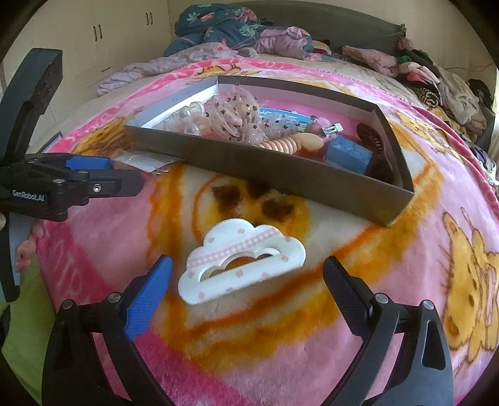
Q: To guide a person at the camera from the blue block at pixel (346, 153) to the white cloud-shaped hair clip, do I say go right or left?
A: left
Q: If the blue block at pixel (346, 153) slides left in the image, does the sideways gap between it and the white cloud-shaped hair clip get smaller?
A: yes
